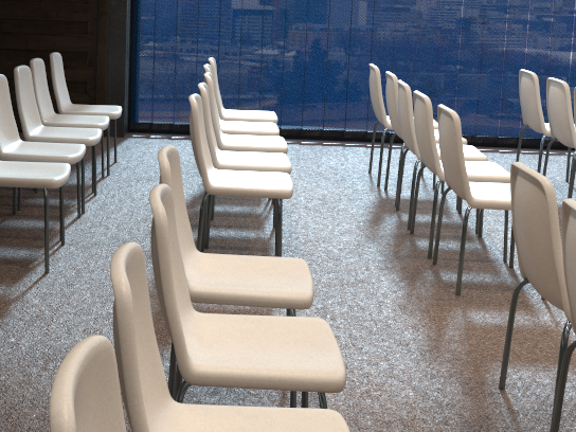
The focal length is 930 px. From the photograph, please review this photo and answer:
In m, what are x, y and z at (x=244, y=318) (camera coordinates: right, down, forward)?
(-0.14, 0.31, 2.88)

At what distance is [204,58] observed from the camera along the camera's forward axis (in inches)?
342

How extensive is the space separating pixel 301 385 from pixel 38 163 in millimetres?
2878

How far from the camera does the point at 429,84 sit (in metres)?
8.87

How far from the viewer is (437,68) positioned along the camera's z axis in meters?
8.80

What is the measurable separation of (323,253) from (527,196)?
2.19 meters

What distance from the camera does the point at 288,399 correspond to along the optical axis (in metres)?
3.46

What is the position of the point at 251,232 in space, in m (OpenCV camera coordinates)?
(-0.22, 0.09, 5.63)

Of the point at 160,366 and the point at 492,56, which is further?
the point at 492,56

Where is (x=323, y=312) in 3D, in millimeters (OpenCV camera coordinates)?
(155, 434, 4363)

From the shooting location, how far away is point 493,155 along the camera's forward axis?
8.71 m

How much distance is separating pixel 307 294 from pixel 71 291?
1677 millimetres

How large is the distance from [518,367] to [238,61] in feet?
17.8

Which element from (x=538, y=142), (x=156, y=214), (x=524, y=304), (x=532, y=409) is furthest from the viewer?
(x=538, y=142)

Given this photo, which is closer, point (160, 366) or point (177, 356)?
point (160, 366)

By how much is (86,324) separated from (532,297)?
86.5 inches

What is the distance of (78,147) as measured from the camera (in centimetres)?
546

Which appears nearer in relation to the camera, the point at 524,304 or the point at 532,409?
the point at 532,409

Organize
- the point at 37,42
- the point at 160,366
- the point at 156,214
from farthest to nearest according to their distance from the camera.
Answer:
the point at 37,42 > the point at 156,214 > the point at 160,366

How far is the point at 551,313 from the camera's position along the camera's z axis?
4.56m

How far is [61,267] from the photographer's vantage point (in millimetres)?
4744

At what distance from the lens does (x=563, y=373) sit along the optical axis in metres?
3.06

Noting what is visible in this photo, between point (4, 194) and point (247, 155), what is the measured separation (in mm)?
1819
